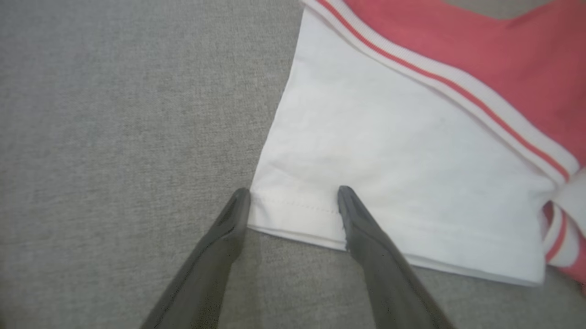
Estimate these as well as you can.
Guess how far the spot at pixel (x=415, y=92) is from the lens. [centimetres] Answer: 11.6 cm
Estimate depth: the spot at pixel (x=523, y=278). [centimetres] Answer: 9.3 cm
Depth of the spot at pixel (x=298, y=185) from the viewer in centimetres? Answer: 10.1 cm
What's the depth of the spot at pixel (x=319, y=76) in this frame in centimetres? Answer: 11.8 cm
